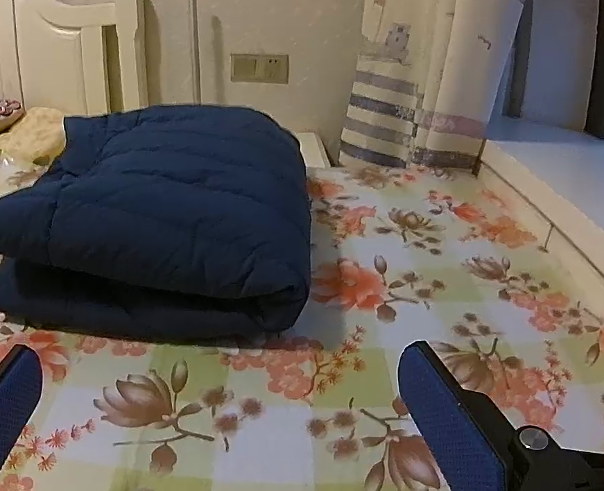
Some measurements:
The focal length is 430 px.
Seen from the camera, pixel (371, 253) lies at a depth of 17 in.
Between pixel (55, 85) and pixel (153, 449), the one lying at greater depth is pixel (55, 85).
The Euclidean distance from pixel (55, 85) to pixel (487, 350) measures 55 in.
